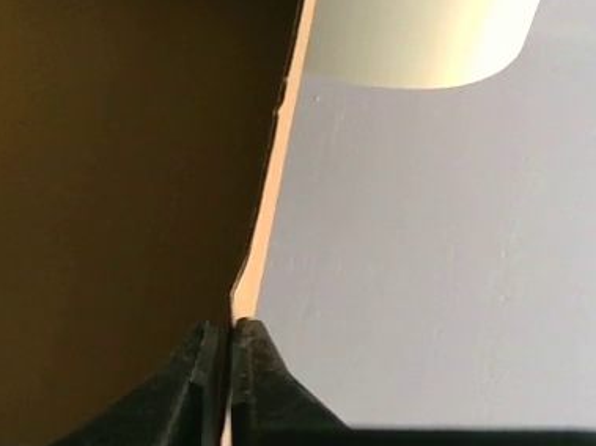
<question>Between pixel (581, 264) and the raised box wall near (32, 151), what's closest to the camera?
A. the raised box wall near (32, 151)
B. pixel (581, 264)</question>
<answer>A</answer>
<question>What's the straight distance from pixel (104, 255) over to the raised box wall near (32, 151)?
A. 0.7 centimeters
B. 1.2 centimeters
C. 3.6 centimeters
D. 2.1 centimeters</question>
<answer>C</answer>
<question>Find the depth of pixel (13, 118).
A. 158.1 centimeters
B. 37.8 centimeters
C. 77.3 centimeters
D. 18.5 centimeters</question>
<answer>D</answer>
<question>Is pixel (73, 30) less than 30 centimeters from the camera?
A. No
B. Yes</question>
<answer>B</answer>
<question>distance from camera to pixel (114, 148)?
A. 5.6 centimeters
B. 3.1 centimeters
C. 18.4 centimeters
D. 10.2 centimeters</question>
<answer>C</answer>
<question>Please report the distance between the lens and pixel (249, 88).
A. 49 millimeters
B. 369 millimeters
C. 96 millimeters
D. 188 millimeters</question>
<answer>D</answer>
